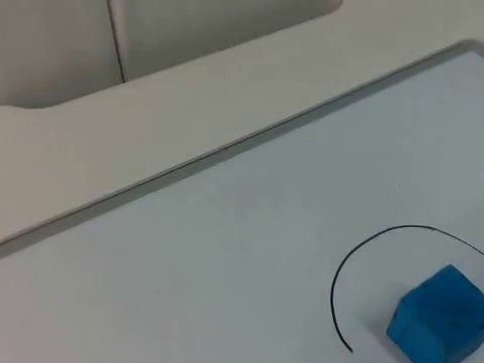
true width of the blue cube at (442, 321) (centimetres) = 6.6
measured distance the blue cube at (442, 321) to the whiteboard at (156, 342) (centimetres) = 19.4
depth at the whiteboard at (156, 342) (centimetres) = 43.1
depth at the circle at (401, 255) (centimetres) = 48.9
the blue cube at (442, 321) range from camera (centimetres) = 39.5
